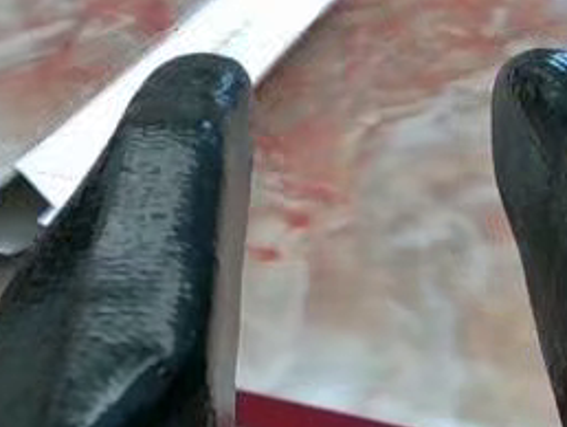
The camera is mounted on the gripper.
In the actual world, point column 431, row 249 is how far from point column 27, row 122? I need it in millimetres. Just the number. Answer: 220
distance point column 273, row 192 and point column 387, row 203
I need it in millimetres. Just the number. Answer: 46
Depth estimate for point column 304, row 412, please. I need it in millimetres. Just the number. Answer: 270
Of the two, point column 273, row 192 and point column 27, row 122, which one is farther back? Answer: point column 27, row 122
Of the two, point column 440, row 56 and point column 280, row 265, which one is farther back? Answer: point column 440, row 56
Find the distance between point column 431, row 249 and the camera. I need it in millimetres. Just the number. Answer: 324
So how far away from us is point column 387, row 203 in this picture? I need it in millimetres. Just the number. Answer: 350
